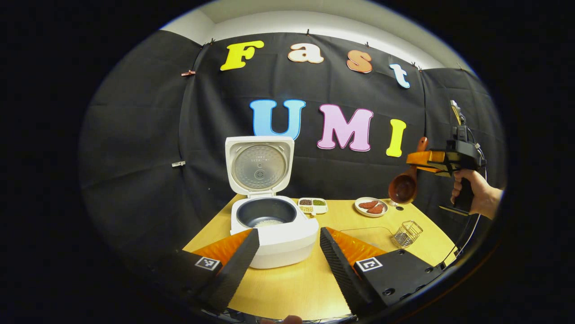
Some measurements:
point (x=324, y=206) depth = 29.0 inches
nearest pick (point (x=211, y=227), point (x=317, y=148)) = point (x=211, y=227)
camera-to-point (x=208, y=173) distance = 33.5 inches
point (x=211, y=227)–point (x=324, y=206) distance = 22.8 inches
